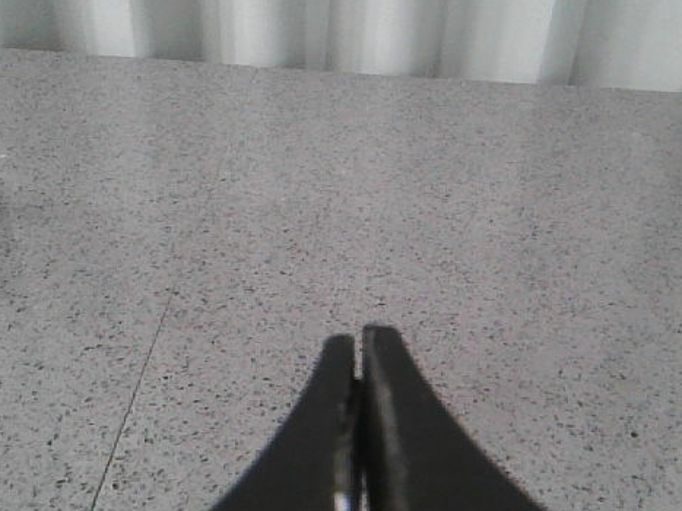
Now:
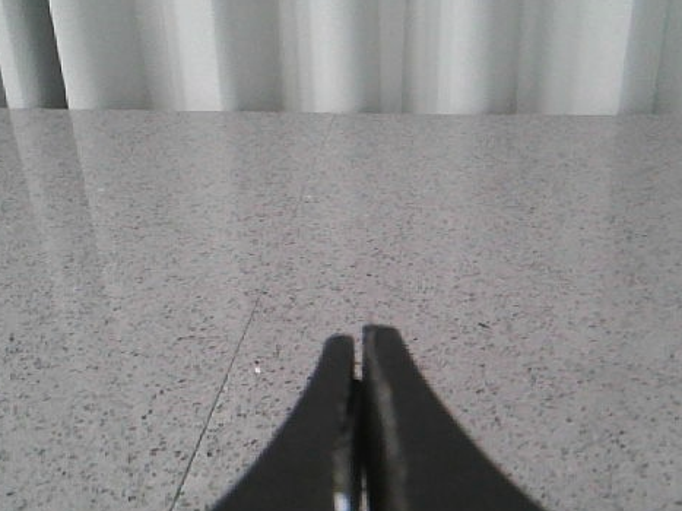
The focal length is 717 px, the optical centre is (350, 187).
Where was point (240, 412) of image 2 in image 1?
[147, 437]
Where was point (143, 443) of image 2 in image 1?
[49, 473]
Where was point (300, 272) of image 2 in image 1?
[213, 268]
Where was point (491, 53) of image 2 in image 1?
[418, 13]
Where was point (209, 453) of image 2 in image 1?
[115, 485]
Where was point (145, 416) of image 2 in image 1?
[50, 442]
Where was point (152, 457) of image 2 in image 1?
[57, 490]
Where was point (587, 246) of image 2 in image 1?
[495, 242]
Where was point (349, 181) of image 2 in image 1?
[268, 156]
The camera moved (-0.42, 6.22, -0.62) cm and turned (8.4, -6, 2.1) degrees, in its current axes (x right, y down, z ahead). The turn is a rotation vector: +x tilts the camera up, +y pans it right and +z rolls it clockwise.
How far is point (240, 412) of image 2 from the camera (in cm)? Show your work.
Same point in image 1: (147, 437)
Lens distortion: small
Corrected for the turn = (147, 437) rotated by (-8.4, 6, -2.1) degrees = (227, 561)
Parallax in y = 561 - 412 = 149 px
Pixels from centre = 561 - 187 = 374 px
Depth = (focal length * move down - pixels from centre * move ahead) / parallax = (717 * 6.22 - 374 * (-0.62)) / 149 = (4459.74 - (-231.88)) / 149 = 4691.62 / 149 = 31.5 cm
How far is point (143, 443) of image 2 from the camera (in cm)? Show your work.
Same point in image 1: (49, 473)
Lens distortion: small
Corrected for the turn = (49, 473) rotated by (-8.4, 6, -2.1) degrees = (128, 600)
Parallax in y = 600 - 443 = 157 px
Pixels from centre = 600 - 187 = 413 px
Depth = (focal length * move down - pixels from centre * move ahead) / parallax = (717 * 6.22 - 413 * (-0.62)) / 157 = (4459.74 - (-256.06)) / 157 = 4715.8 / 157 = 30.0 cm
